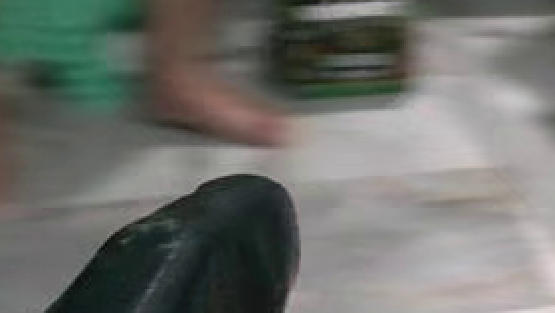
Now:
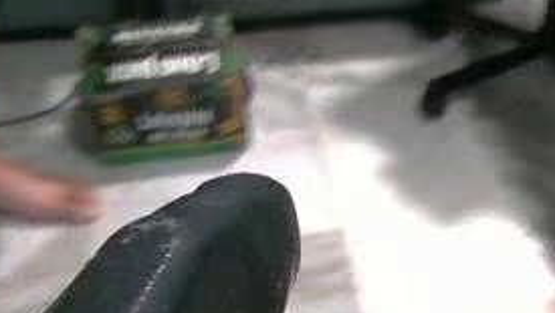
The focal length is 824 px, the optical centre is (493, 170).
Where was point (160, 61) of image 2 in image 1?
[344, 8]
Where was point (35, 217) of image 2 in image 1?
[236, 139]
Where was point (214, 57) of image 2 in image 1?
[396, 4]
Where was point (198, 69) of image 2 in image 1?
[383, 13]
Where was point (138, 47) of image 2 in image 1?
out of view
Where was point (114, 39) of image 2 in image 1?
out of view
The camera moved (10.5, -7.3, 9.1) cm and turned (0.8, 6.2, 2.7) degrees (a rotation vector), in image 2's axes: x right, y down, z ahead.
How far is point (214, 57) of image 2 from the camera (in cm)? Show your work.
Match in image 1: (396, 4)
Lens distortion: small
With the camera's turn undone = (396, 4) rotated by (-0.8, -6.2, -2.7) degrees = (297, 20)
Disparity in x = 297 - 214 = 83 px
Pixels from centre = 297 - 493 = -196 px
Depth = (focal length * move right - pixels from centre * move ahead) / disparity = (824 * 10.5 - (-196) * 9.1) / 83 = (8652 - (-1783.6)) / 83 = 10435.6 / 83 = 125.7 cm
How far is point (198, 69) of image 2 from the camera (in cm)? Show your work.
Match in image 1: (383, 13)
Lens distortion: small
With the camera's turn undone = (383, 13) rotated by (-0.8, -6.2, -2.7) degrees = (284, 29)
Disparity in x = 284 - 198 = 86 px
Pixels from centre = 284 - 493 = -209 px
Depth = (focal length * move right - pixels from centre * move ahead) / disparity = (824 * 10.5 - (-209) * 9.1) / 86 = (8652 - (-1901.9)) / 86 = 10553.9 / 86 = 122.7 cm
